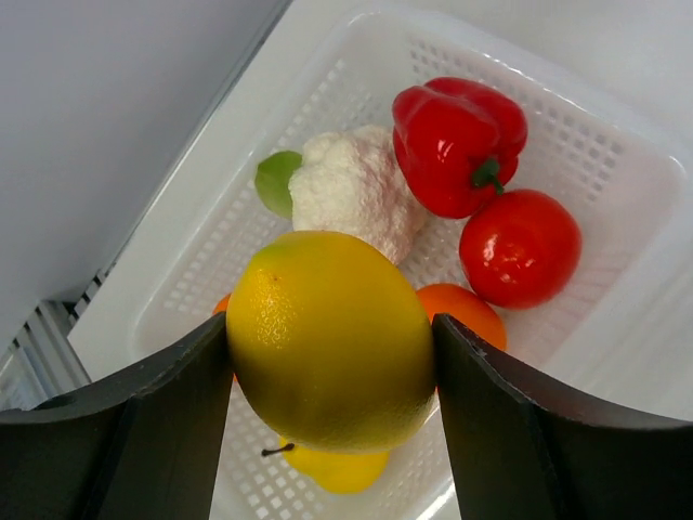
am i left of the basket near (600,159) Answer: Yes
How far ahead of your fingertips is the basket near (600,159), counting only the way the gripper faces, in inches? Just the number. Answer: 4.8
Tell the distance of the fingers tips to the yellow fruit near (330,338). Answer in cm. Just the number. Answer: 3.5
